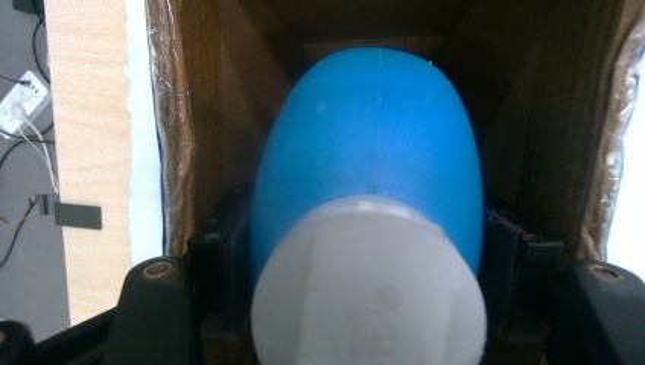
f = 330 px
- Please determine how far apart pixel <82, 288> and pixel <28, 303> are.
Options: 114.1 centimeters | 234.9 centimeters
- 114.1 centimeters
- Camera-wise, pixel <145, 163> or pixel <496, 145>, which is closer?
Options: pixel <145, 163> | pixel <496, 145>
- pixel <496, 145>
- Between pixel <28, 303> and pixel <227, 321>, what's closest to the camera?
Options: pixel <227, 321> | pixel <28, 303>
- pixel <227, 321>
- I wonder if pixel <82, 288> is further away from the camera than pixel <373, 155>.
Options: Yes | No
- Yes
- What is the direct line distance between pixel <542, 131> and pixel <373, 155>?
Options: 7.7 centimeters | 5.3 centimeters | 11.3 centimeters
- 5.3 centimeters
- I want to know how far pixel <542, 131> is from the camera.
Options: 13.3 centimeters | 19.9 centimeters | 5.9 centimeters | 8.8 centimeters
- 8.8 centimeters
